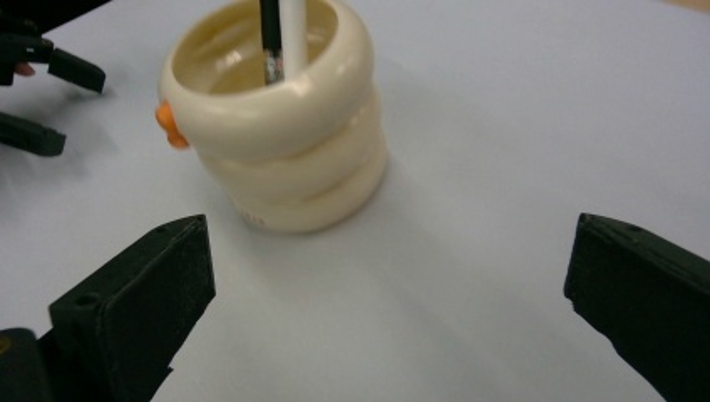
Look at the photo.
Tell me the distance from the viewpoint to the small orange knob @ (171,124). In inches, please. 6.1
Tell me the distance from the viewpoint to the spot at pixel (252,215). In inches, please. 8.0
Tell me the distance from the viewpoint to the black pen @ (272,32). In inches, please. 7.1
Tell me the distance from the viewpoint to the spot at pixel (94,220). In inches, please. 9.9
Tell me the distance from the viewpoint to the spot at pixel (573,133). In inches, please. 9.0
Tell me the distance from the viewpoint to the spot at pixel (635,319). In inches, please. 2.8
